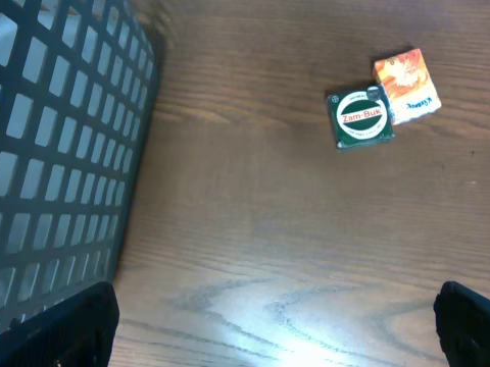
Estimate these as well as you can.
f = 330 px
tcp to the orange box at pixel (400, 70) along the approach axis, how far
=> 32.2 cm more.
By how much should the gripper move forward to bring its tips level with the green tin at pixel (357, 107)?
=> 30.5 cm or so.
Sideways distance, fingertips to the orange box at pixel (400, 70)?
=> 14.4 cm right, more or less.
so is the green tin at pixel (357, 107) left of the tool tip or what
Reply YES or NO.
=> NO.
